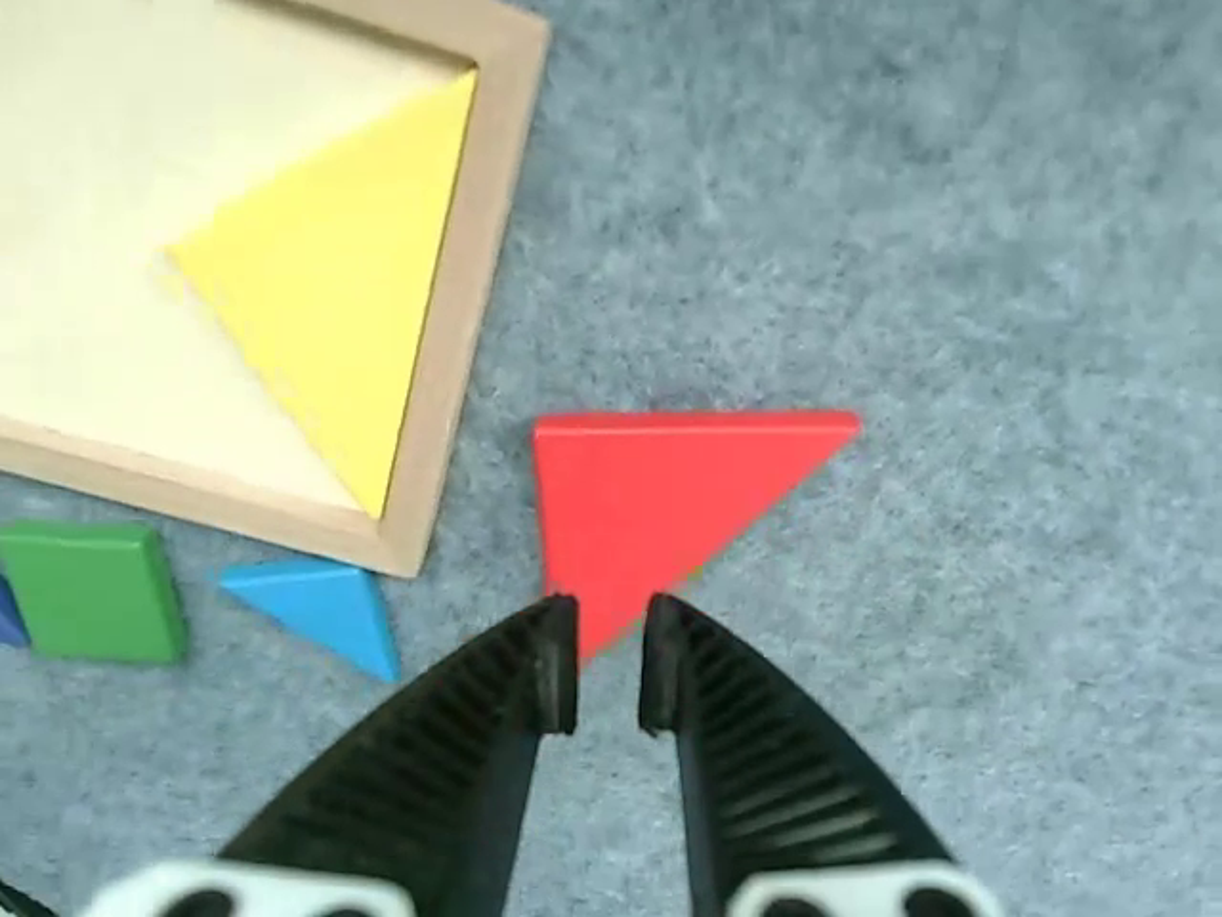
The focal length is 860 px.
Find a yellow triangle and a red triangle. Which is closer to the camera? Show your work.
Yellow triangle: at (312, 266), depth ≈ 16.4 cm
Red triangle: at (646, 495), depth ≈ 18.5 cm
Depths: 16.4 < 18.5
Closer: yellow triangle
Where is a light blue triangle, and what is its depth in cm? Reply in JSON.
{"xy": [325, 600], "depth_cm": 20.0}
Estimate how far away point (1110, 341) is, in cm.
17.6
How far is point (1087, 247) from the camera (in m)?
0.168
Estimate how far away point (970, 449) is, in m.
0.188
